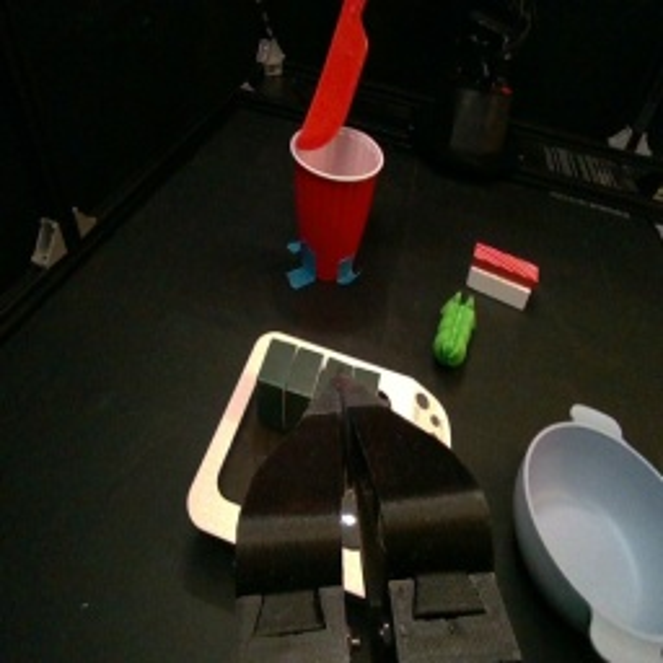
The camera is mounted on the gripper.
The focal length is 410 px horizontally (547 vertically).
The real-world distance between the white board at column 239, row 446 and the sushi roll at column 301, row 371 is approximately 63 mm.
The sushi roll at column 301, row 371 has a depth from the camera of 300 mm.
Between the spot at pixel column 594, row 291 and the white board at column 239, row 446, the one that lies farther from the camera is the spot at pixel column 594, row 291.
